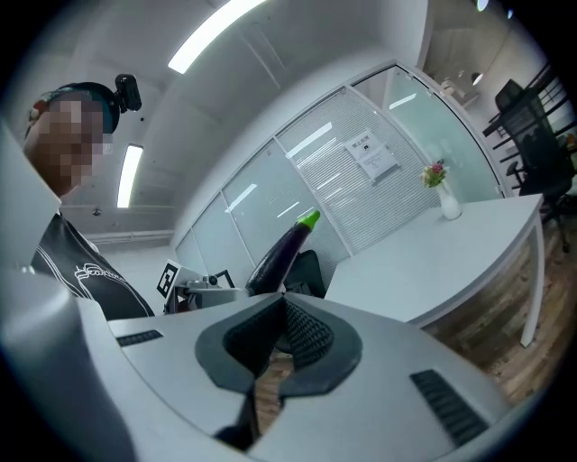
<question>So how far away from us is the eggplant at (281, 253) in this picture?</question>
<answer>0.16 metres.</answer>
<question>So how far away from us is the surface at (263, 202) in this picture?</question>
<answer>1.71 metres.</answer>
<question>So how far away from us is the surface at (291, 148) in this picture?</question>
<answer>1.52 metres.</answer>
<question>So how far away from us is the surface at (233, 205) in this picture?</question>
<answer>1.94 metres.</answer>
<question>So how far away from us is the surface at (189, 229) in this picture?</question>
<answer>2.51 metres.</answer>
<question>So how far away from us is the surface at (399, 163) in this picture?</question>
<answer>1.05 metres.</answer>
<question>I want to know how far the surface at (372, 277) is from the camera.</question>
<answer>0.63 metres.</answer>
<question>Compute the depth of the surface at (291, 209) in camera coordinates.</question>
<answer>1.55 metres.</answer>
